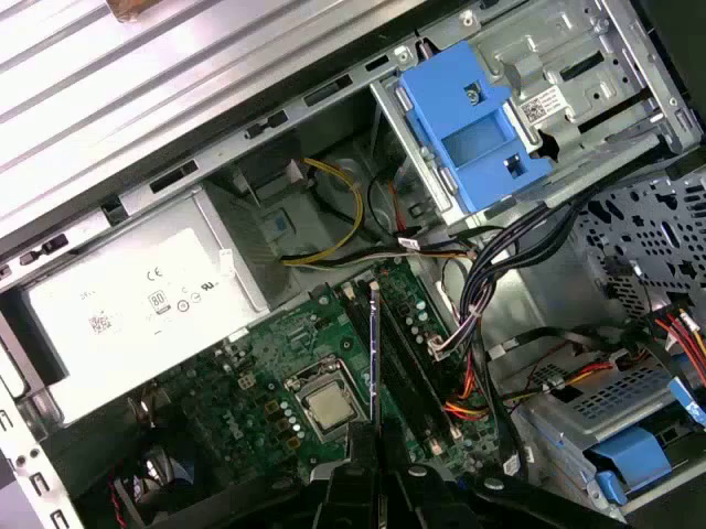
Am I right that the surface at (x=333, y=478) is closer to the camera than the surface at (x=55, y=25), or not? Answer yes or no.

Yes

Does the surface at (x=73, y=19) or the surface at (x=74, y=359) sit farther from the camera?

The surface at (x=74, y=359)

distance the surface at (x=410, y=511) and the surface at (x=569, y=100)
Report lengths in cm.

22.3 centimetres

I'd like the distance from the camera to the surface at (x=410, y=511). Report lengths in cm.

9.3 centimetres

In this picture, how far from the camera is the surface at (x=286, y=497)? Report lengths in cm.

10.4 centimetres

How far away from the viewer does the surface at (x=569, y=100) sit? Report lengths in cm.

23.1 centimetres

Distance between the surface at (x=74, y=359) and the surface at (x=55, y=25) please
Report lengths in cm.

15.3 centimetres

